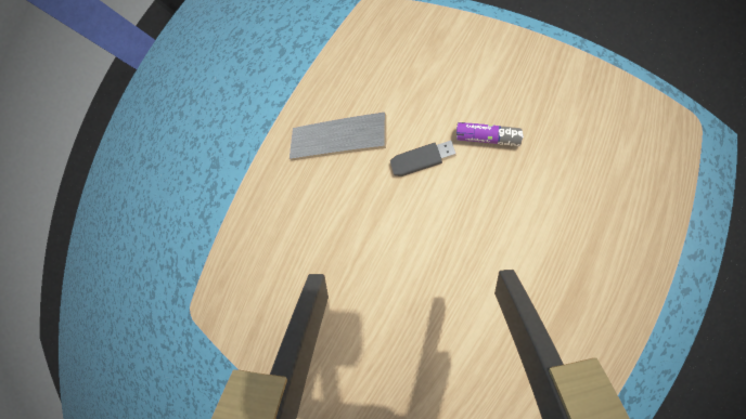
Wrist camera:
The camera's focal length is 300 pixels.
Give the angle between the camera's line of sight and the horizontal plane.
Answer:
roughly 68°
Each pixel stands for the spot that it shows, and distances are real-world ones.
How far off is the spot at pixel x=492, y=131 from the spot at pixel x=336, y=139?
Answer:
roughly 5.1 in
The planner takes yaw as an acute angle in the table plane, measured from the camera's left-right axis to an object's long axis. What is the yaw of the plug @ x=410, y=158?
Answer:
roughly 14°
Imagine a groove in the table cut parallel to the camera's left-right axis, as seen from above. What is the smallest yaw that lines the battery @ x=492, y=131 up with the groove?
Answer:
roughly 11°
